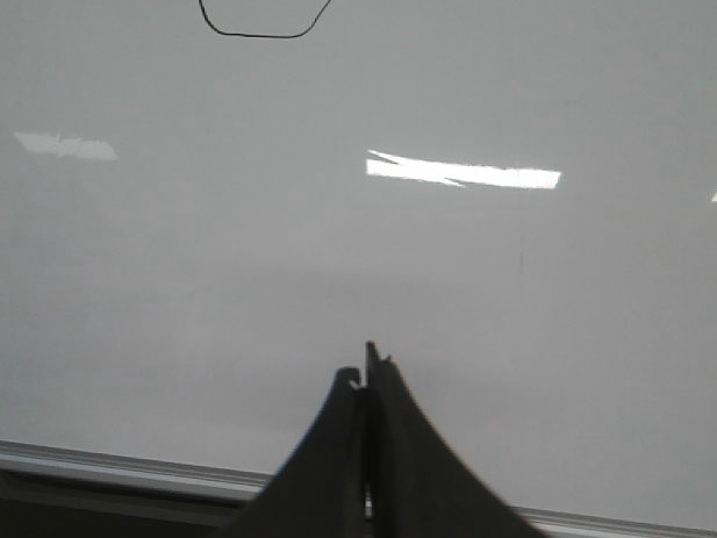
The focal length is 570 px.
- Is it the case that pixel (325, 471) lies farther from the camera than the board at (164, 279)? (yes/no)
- No.
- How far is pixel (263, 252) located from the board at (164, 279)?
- 6.7 centimeters.
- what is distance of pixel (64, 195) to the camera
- 37.2 centimeters.
